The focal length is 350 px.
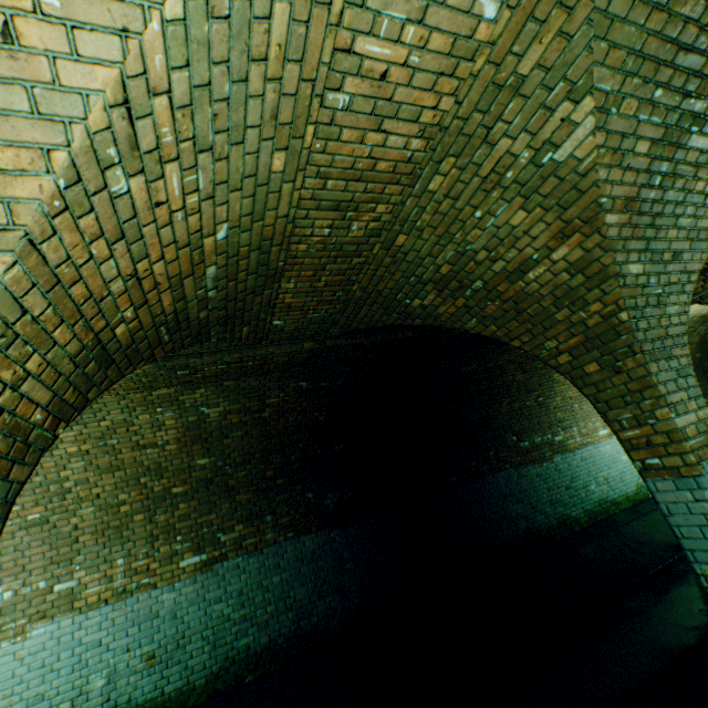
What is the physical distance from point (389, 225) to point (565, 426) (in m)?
8.44

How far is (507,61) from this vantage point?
1.97 meters

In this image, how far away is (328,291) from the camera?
12.4ft

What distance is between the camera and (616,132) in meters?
2.29

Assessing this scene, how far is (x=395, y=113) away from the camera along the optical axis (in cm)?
212

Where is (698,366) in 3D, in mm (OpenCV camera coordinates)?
(11407, 421, 11719)

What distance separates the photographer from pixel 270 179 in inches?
88.7

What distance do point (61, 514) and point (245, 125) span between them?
6028mm

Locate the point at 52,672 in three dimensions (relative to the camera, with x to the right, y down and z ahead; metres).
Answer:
(-3.95, 4.16, 4.63)

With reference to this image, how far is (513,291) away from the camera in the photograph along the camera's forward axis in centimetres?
339

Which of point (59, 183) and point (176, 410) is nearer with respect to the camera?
point (59, 183)

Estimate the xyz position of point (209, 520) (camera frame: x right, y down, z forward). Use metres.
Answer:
(-2.37, 2.73, 5.80)

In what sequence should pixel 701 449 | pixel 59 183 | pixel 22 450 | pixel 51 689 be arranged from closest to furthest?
pixel 59 183, pixel 22 450, pixel 701 449, pixel 51 689

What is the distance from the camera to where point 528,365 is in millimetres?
8344

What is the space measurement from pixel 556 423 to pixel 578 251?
7.47 metres

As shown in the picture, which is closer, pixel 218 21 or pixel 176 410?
pixel 218 21

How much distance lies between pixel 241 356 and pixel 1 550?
4334 mm

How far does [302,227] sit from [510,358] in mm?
6553

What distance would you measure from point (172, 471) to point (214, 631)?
2438 millimetres

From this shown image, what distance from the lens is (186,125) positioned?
5.35ft

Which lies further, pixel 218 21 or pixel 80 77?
pixel 218 21

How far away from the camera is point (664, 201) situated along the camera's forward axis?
9.16ft

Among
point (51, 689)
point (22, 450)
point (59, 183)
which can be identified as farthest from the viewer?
point (51, 689)
